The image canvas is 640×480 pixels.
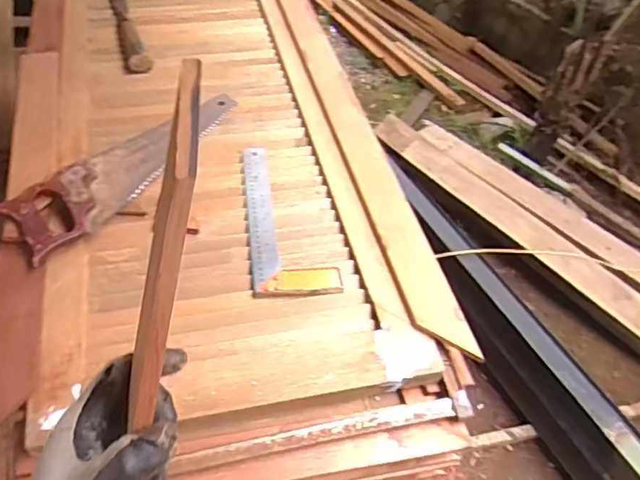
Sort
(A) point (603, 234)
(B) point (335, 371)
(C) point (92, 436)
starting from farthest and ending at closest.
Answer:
(A) point (603, 234) > (B) point (335, 371) > (C) point (92, 436)

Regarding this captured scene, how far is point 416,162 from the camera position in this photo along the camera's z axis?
272.8cm

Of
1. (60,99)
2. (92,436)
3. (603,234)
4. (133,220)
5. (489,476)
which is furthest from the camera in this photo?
(603,234)

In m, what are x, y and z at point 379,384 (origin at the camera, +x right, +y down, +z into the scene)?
(0.073, 0.180, 0.685)

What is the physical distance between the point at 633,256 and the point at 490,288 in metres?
0.655

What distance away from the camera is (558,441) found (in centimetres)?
195.6

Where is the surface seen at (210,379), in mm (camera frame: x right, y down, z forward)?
(-132, 168, 648)

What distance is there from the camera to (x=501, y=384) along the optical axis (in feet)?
6.924

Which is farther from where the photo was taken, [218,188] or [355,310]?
[218,188]

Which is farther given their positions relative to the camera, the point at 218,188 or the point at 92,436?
the point at 218,188

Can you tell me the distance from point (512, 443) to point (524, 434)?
56 mm

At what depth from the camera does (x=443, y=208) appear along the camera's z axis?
2.678 metres

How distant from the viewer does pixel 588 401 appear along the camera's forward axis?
74.10 inches

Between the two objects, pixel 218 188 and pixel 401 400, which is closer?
pixel 401 400

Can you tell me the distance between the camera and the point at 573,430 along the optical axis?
6.273 feet

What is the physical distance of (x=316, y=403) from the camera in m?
0.705

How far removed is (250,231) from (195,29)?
1.897 ft

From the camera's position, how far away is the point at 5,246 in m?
0.703

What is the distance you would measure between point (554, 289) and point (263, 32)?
183.8 cm

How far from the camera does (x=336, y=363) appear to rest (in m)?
0.680

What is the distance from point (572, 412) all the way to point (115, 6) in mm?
1838

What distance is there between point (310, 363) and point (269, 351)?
0.179 feet

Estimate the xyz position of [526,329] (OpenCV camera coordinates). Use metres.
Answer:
(0.767, 0.334, 2.090)
